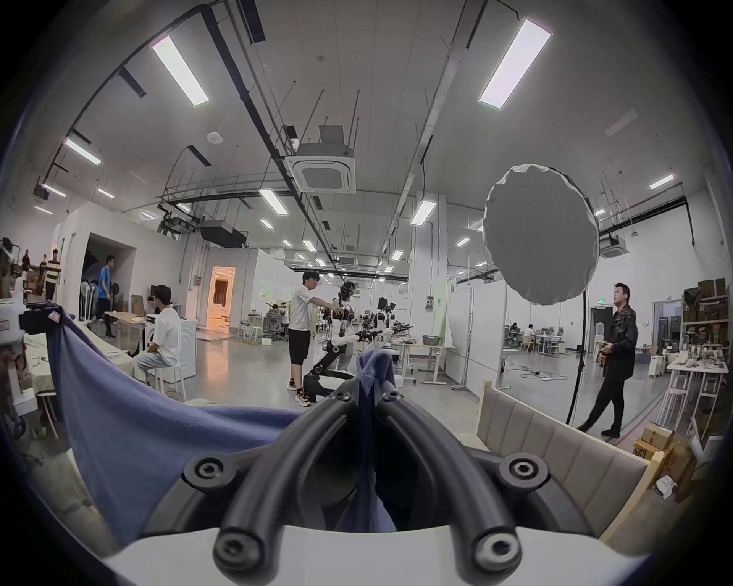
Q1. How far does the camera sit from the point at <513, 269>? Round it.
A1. 121 cm

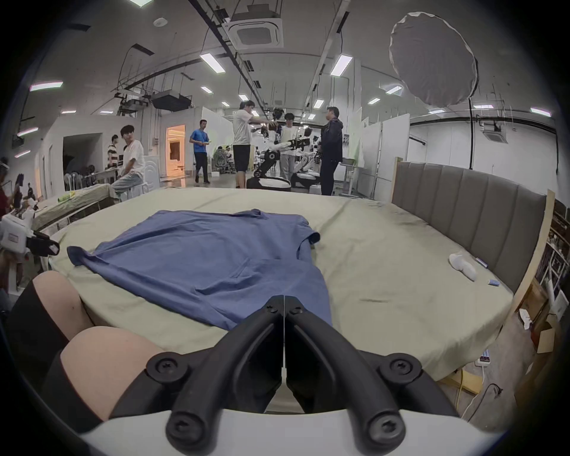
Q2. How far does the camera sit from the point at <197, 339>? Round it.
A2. 18 cm

